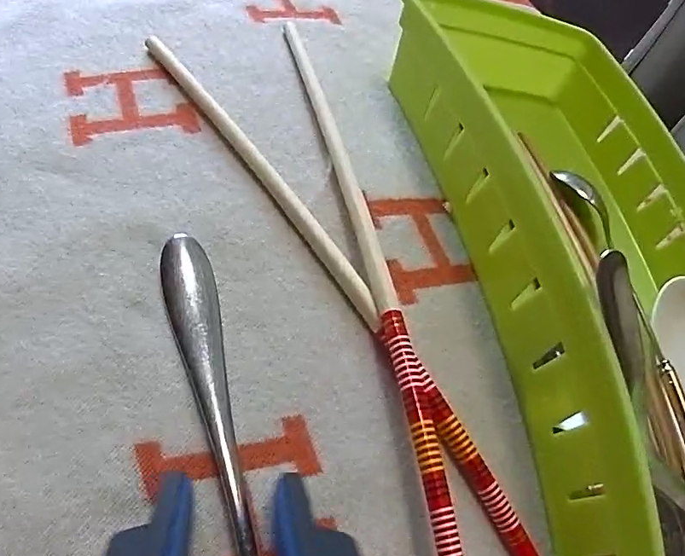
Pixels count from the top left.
Report the depth value at the steel fork at x=222, y=423.
1. 7 centimetres 2. 13 centimetres
2.
Along the viewing direction, how far away is point x=641, y=236?
1. 45 centimetres 2. 11 centimetres 3. 91 centimetres 4. 22 centimetres
4.
dist point x=38, y=290 to point x=226, y=182?
1. 11 centimetres 2. 16 centimetres 3. 25 centimetres 4. 7 centimetres
4.
So how far away from us is the tray at x=520, y=287 in this picture?
1. 8 centimetres 2. 61 centimetres 3. 16 centimetres 4. 31 centimetres
3.
I'm trying to tell which is farther from the camera, point x=538, y=198 or point x=138, y=458.
1. point x=138, y=458 2. point x=538, y=198
2.
